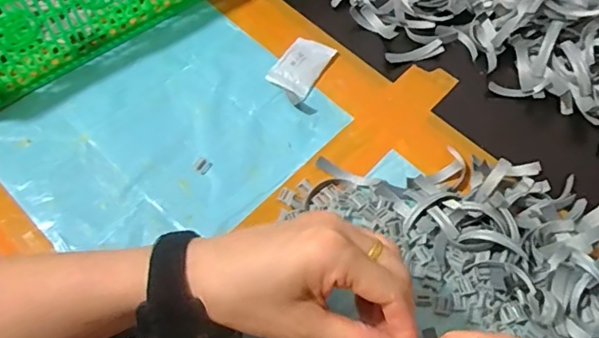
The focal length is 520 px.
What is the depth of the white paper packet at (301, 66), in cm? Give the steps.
Endpoints: (331, 47), (293, 104)
Actual size ≈ 6.2 cm
Size in the image = sqrt((331 - 293)^2 + (104 - 47)^2) = 69 px
Distance from the camera = focal length * actual size / size in the image = 520 * 6.2 / 69 = 46.7 cm
